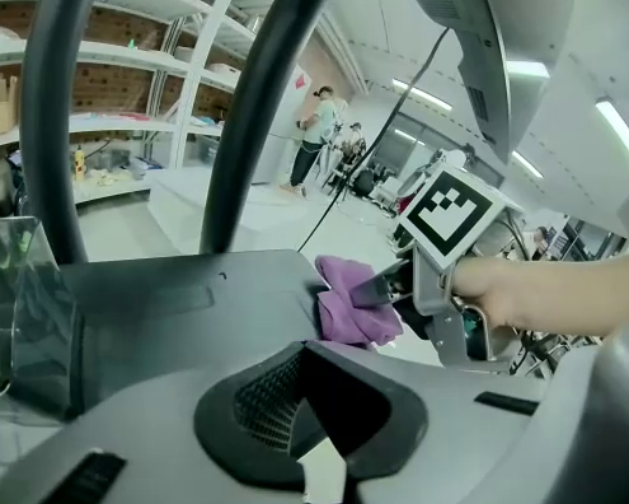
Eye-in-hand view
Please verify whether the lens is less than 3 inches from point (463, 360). nope
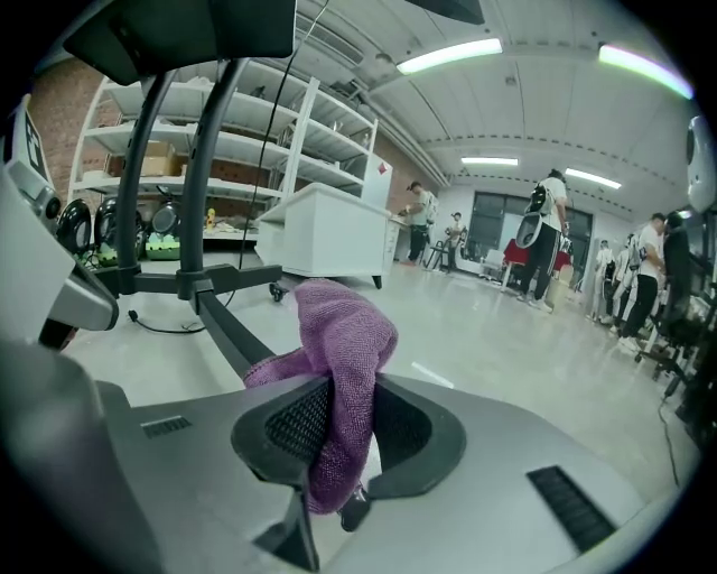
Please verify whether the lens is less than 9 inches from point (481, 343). nope
